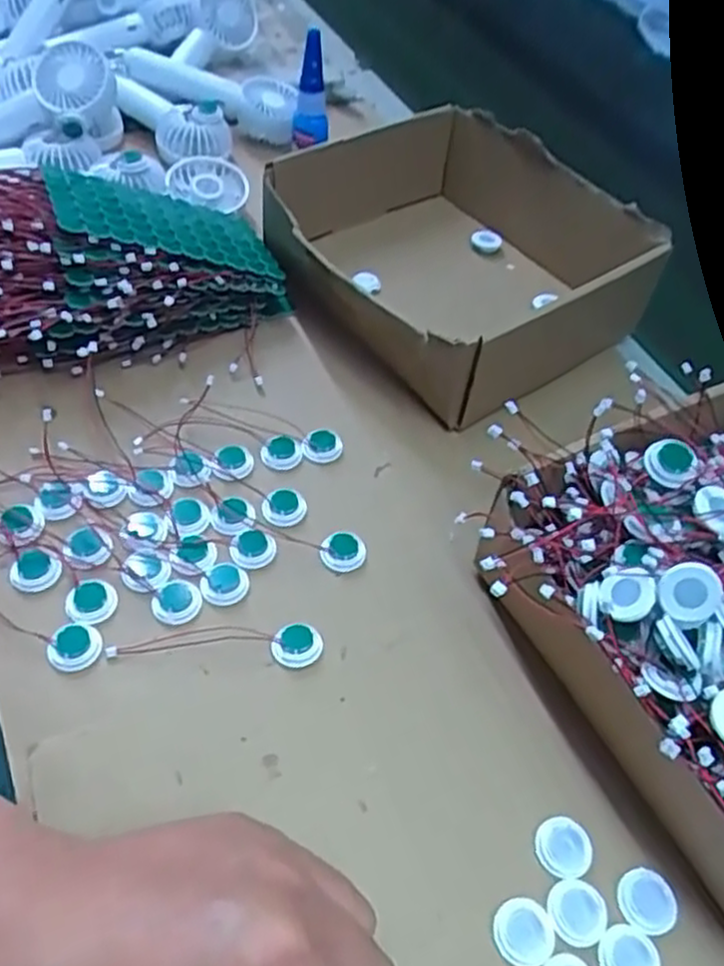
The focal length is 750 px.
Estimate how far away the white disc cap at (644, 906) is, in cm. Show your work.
Edge pixels: (648, 868), (649, 936)
Physical size ≈ 2.6 cm
Apparent size = √((649 − 648)² + (936 − 868)²) = 68 px
Depth = focal length × physical size ÷ apparent size = 750 × 2.6 ÷ 68 = 28.7 cm
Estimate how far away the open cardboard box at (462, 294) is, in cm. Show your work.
Edge pixels: (320, 145), (560, 377)
Physical size ≈ 22.3 cm
Apparent size = √((560 − 320)² + (377 − 145)²) = 334 px
Depth = focal length × physical size ÷ apparent size = 750 × 22.3 ÷ 334 = 50.1 cm
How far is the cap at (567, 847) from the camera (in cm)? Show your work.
Edge pixels: (563, 816), (563, 879)
Physical size ≈ 2.6 cm
Apparent size = 879 − 816 = 63 px
Depth = focal length × physical size ÷ apparent size = 750 × 2.6 ÷ 63 = 31.0 cm
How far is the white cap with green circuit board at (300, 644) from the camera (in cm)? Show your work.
Edge pixels: (269, 646), (324, 646)
Physical size ≈ 2.5 cm
Apparent size = 324 − 269 = 55 px
Depth = focal length × physical size ÷ apparent size = 750 × 2.5 ÷ 55 = 34.1 cm
